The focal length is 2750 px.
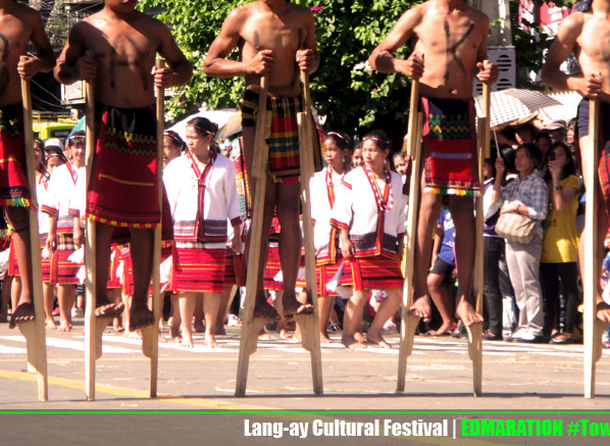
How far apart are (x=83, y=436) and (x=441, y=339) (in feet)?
59.6

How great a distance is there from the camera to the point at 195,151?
2849cm

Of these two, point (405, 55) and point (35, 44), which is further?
point (405, 55)

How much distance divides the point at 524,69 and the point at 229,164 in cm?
1928

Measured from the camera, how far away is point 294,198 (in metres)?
17.5

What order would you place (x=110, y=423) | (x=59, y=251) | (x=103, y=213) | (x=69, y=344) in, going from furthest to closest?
(x=59, y=251)
(x=69, y=344)
(x=103, y=213)
(x=110, y=423)

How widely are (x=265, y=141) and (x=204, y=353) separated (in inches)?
309

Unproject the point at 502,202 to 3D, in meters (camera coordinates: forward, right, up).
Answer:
(29.56, 2.12, 0.22)

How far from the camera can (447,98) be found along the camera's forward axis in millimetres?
17290

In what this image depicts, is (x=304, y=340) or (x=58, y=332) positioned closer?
(x=304, y=340)

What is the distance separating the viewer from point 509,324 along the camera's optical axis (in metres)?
31.0

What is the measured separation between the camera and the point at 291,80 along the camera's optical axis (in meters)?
17.4

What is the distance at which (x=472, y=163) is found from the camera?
56.7ft

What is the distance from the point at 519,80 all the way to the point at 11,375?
23.2 m

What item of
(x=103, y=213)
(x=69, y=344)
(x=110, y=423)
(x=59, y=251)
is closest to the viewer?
(x=110, y=423)

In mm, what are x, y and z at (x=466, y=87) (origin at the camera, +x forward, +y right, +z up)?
(17383, 1022, 857)

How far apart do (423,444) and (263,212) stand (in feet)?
16.9

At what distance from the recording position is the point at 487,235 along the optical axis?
99.9 ft

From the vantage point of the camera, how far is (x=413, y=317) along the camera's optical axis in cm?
1702

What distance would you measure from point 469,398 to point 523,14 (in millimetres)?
37448

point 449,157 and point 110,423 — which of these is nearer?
point 110,423

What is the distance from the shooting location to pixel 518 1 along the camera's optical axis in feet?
138

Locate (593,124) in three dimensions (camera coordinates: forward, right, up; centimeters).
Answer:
(1660, 174, 60)
